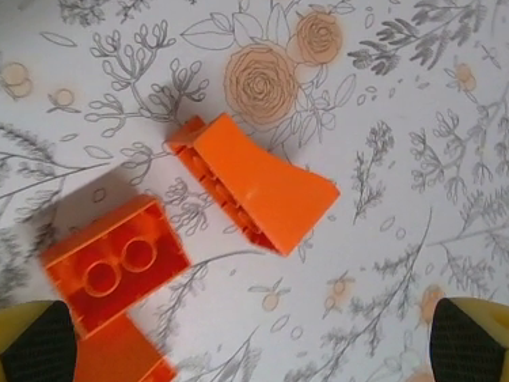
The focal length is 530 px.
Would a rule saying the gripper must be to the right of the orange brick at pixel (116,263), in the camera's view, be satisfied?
Yes
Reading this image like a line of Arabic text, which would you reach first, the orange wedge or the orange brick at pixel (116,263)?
The orange wedge
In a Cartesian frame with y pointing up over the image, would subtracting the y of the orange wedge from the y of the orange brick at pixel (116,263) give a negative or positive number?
Negative
